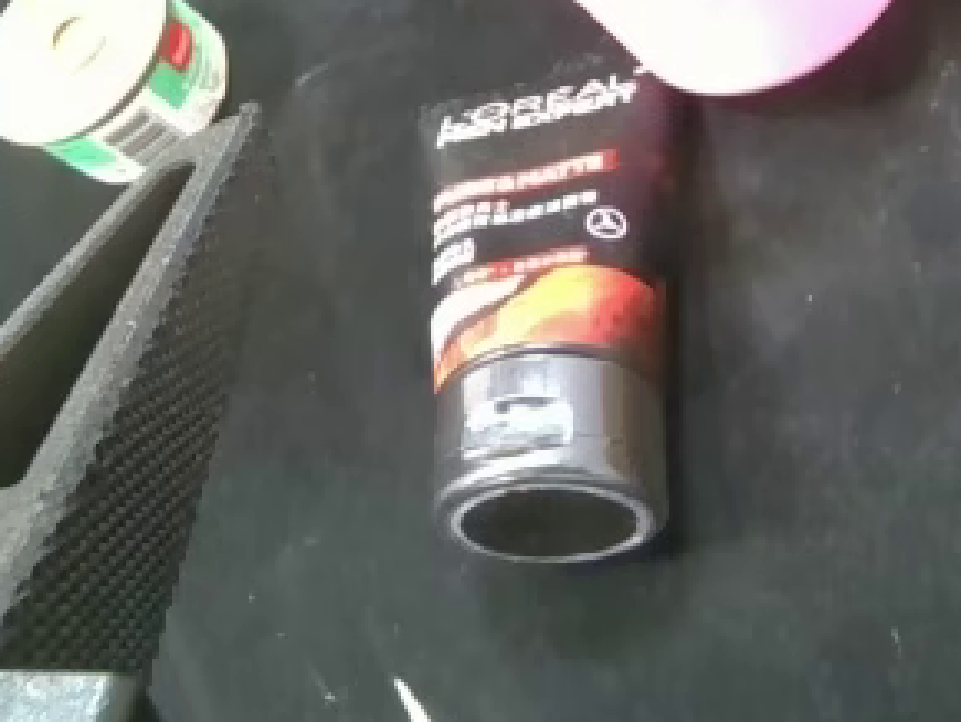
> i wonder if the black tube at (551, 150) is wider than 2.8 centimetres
Yes
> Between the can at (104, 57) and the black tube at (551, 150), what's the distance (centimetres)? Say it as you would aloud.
Fourteen centimetres
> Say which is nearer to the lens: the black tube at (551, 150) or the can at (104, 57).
The black tube
